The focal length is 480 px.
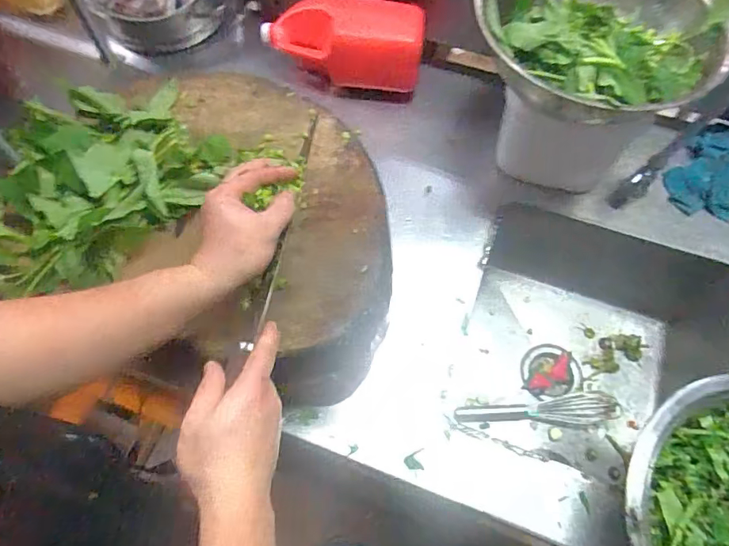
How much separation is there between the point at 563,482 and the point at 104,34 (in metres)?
1.166

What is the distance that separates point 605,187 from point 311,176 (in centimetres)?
54.1

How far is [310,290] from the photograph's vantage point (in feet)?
1.825

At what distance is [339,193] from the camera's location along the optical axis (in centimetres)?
61.7

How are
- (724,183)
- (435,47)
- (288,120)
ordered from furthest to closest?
(435,47) > (724,183) > (288,120)

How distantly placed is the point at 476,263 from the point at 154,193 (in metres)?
0.501

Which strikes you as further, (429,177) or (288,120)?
(429,177)

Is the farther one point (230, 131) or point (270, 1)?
point (270, 1)

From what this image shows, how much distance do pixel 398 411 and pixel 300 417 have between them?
144mm

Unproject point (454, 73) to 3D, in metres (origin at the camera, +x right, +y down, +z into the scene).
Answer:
(0.183, -0.406, 0.976)

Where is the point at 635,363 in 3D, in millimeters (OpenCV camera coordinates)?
(545, 183, 964)

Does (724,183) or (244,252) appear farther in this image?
(724,183)

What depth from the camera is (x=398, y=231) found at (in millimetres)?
817

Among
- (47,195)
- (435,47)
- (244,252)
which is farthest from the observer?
(435,47)

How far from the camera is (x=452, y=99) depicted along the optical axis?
0.931m

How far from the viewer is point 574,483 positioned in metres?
0.652

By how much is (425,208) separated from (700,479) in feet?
1.750

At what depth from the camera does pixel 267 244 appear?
42.4 cm

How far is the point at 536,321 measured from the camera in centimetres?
101.3

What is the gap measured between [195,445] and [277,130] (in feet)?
1.434

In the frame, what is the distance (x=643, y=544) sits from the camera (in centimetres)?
53.7

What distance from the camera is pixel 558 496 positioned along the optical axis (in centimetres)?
63.9

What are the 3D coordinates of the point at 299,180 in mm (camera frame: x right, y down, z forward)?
(-66, -93, 482)
